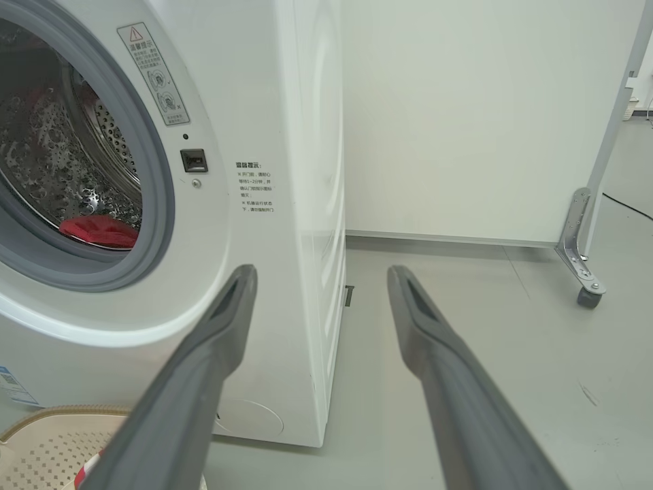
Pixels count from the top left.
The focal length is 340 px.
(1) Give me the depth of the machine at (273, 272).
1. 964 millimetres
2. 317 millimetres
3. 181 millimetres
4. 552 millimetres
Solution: 2. 317 millimetres
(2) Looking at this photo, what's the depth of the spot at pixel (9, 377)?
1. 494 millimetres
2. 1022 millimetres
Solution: 1. 494 millimetres
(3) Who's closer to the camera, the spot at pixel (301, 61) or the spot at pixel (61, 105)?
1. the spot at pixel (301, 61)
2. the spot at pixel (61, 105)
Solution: 1. the spot at pixel (301, 61)
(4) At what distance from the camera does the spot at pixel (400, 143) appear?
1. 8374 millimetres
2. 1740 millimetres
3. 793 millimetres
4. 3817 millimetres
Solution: 3. 793 millimetres
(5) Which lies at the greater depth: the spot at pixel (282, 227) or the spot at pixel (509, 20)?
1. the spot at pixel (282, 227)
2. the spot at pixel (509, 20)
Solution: 2. the spot at pixel (509, 20)
